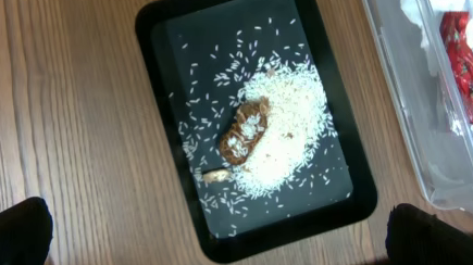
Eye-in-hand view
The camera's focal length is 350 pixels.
From the look of it, the black tray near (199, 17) is forty centimetres from the camera.
